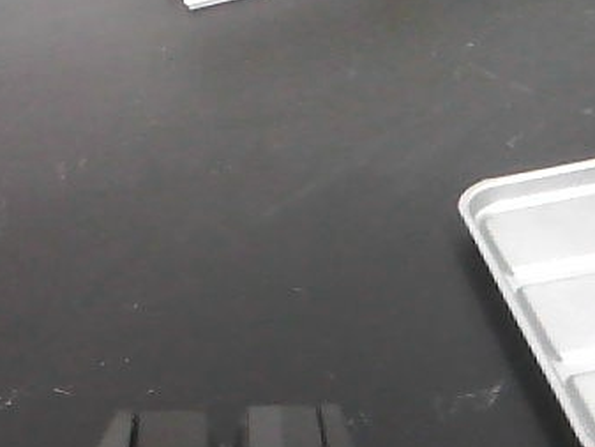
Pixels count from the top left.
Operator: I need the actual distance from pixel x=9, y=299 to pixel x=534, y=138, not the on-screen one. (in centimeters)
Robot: 23.7 centimeters
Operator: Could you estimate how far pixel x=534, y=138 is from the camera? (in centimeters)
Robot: 39.5 centimeters
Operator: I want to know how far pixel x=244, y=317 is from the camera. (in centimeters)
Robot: 32.7 centimeters
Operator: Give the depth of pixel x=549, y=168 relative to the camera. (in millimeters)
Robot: 375 millimeters
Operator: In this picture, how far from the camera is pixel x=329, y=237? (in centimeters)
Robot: 35.9 centimeters
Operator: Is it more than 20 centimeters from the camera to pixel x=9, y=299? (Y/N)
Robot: Y
